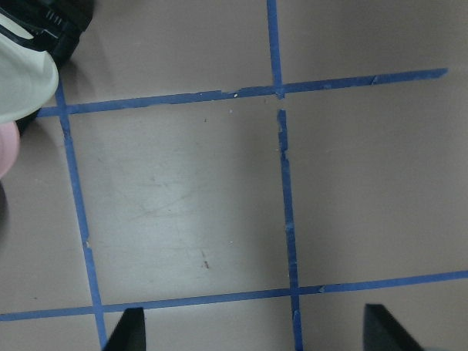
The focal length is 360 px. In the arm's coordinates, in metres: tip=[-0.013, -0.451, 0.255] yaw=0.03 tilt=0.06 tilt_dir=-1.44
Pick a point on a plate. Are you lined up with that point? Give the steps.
Plate: at (16, 77)
Where the gripper would land: (232, 199)
Gap right in the image ≈ -0.207 m
Gap up in the image ≈ 0.133 m
Image right, in the arm's axes = (cos(yaw), sin(yaw)) = (cos(0.03), sin(0.03)) = (1.000, 0.030)
Image up, in the arm's axes = (-sin(yaw), cos(yaw)) = (-0.030, 1.000)
Move = gap right × image right + gap up × image up = -0.207 × (1.000, 0.030) + 0.133 × (-0.030, 1.000) = (-0.211, 0.127) m
New position = tip + move = (-0.013, -0.451) + (-0.211, 0.127) = (-0.224, -0.324) m
Distance to move = √((-0.211)² + 0.127²) = 0.246 m
Lined up (within 0.02 m)? 0.246 ≥ 0.02, so no
